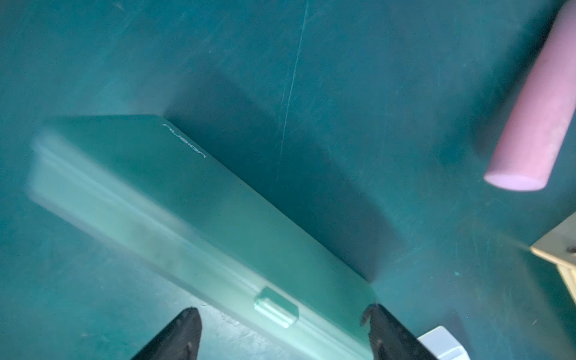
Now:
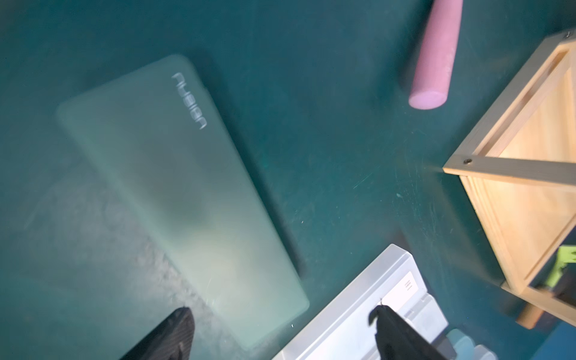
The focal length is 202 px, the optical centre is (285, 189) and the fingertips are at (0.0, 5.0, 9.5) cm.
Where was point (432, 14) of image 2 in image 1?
[538, 65]
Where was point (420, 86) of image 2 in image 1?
[505, 166]
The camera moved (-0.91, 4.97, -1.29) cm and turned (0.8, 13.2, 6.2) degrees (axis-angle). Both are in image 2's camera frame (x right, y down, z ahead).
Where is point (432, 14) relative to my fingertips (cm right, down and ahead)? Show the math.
Same point in image 1: (538, 65)
Lens distortion: small, but non-square pixels can throw off triangulation
Depth ≈ 15.3 cm
Right of the camera ≈ 11.2 cm
Down from the camera ≈ -12.5 cm
Offset = (right, down, depth) − fingertips = (11.2, -12.5, 15.3) − (0.0, 5.0, 9.5) = (11.2, -17.5, 5.8) cm
Between the fingers? no
